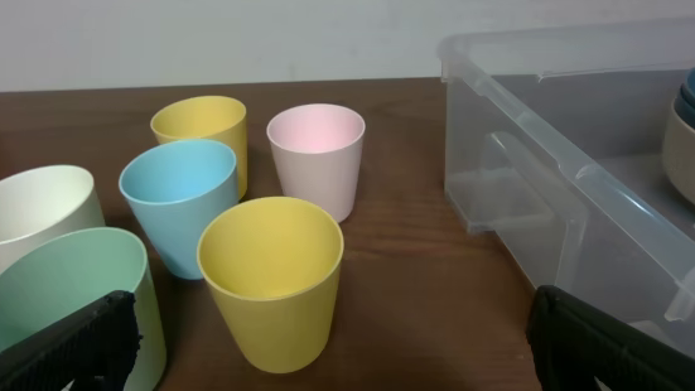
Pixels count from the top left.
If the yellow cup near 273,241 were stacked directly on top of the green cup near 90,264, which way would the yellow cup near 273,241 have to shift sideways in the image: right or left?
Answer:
Left
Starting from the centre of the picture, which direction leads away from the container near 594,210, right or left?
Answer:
Left
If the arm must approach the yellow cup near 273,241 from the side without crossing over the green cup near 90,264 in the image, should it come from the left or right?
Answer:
Right
